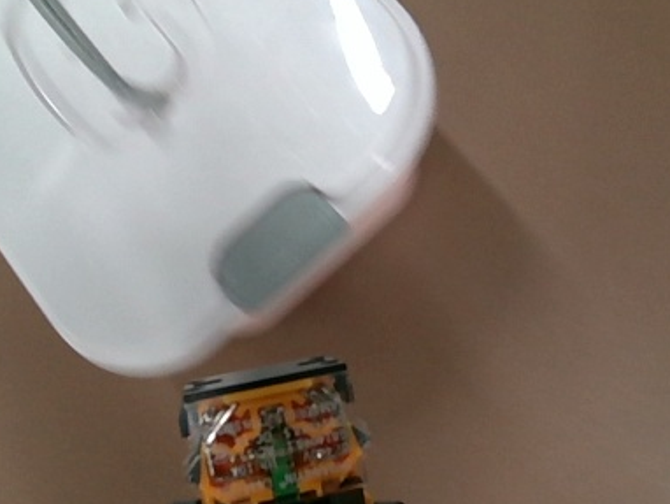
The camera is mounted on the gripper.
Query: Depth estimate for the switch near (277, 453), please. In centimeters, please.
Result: 13 cm
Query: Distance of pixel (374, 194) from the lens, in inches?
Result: 13 in
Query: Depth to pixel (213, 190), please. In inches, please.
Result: 13 in
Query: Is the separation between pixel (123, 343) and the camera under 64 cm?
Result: yep
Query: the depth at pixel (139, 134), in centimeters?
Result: 35 cm
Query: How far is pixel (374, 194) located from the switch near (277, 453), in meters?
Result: 0.20 m
